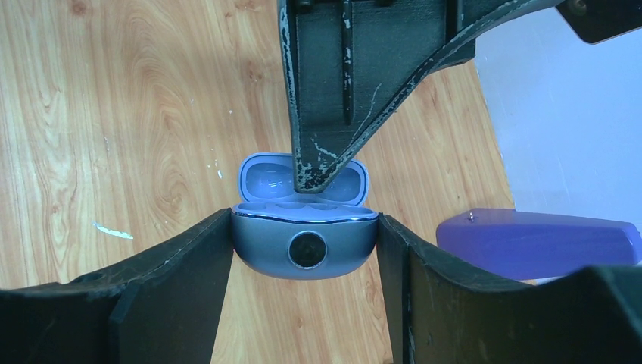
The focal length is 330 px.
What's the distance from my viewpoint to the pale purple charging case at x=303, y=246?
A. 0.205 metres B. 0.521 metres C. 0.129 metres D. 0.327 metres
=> C
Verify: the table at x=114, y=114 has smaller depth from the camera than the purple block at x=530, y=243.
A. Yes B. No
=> A
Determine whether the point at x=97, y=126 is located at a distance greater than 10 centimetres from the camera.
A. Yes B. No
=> A
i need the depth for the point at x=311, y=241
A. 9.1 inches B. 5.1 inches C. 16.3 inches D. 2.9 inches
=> B
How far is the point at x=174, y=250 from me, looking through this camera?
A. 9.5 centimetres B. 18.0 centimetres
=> A
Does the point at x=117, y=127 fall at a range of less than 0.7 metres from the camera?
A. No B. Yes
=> B
